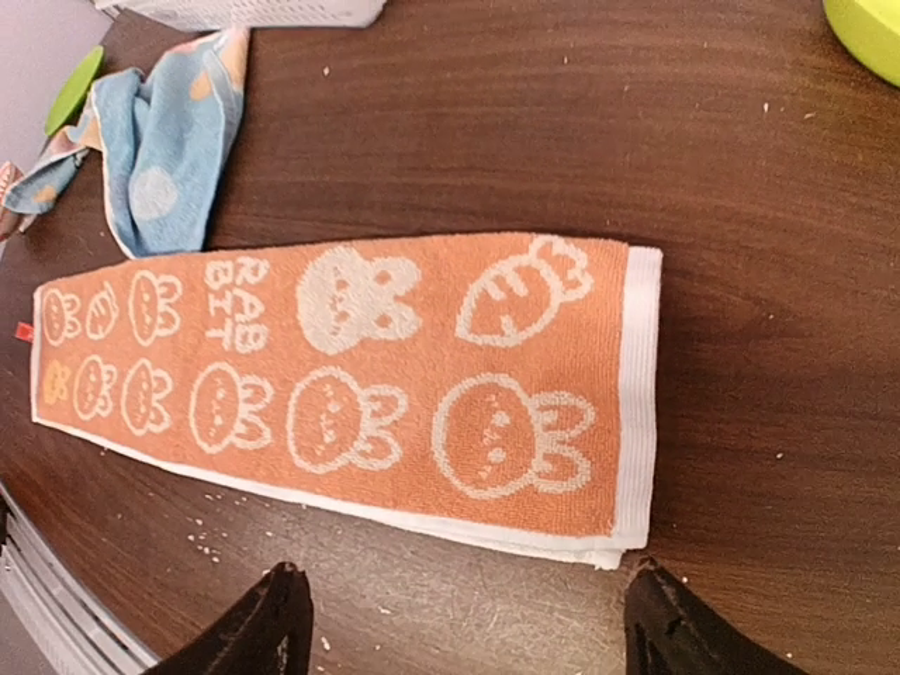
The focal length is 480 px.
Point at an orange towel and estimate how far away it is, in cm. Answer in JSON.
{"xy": [452, 387], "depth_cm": 19.2}
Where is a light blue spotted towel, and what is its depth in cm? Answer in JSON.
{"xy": [163, 132], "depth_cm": 29.7}
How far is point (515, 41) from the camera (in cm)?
23.3
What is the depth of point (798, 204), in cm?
16.7
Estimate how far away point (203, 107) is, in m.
0.313
